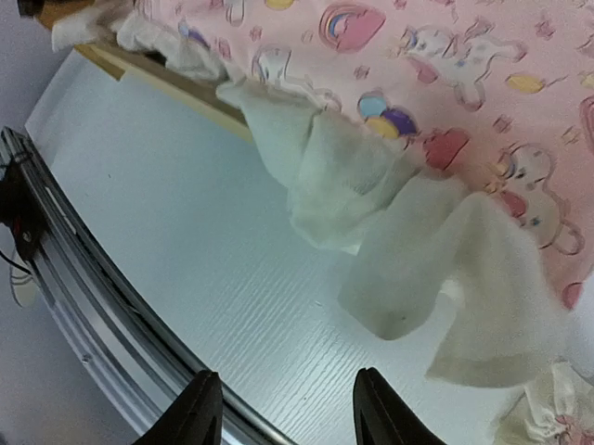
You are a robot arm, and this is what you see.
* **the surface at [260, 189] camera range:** 0.273 m.
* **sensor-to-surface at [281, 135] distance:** 0.149 m.
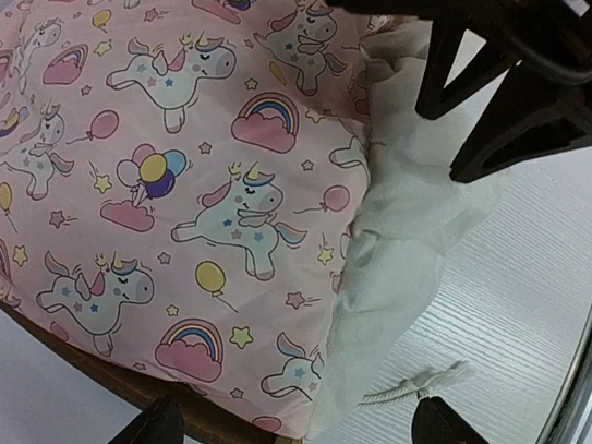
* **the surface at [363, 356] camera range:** 0.199 m.
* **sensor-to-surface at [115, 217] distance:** 0.173 m.
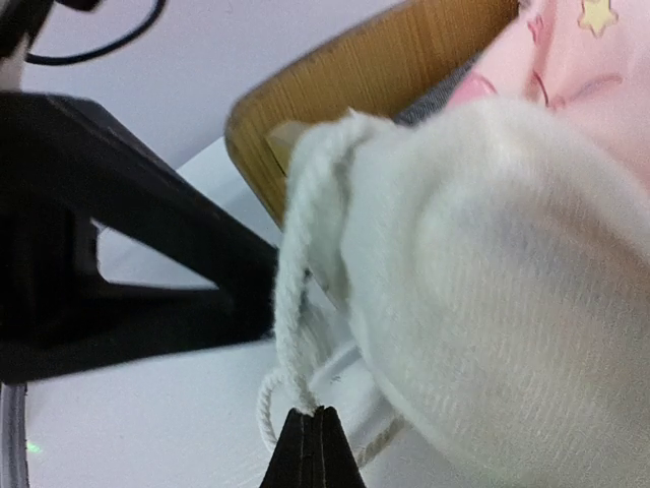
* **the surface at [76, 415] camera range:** 0.189 m.
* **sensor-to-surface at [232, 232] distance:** 0.070 m.
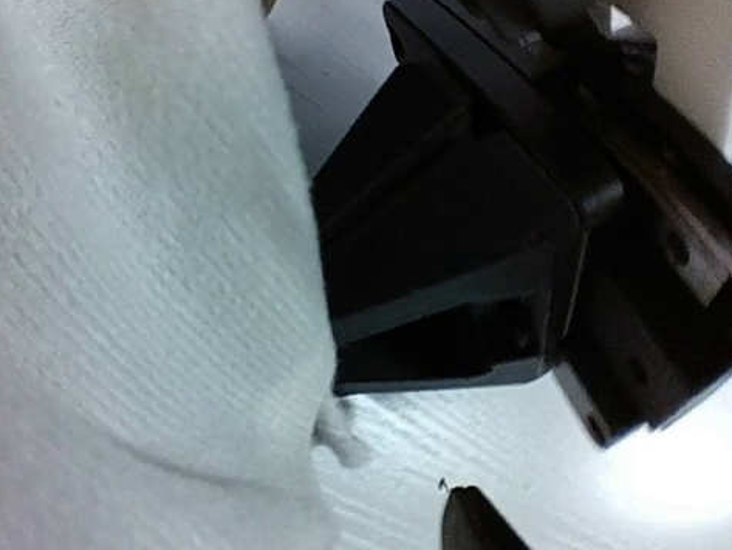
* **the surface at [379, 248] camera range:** 0.083 m.
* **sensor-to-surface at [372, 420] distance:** 0.144 m.
